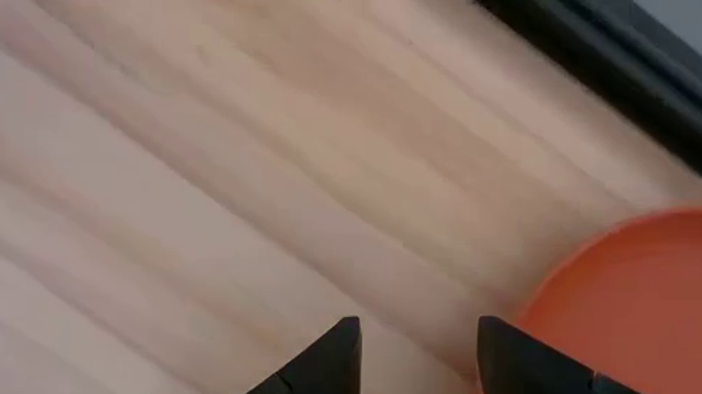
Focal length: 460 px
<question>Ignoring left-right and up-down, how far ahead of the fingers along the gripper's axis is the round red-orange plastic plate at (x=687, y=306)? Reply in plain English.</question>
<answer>Approx. 0.071 m.</answer>
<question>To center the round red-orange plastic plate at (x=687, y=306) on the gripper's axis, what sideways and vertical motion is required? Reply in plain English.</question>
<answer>You'd move 0.114 m to the right and 0.029 m down.</answer>
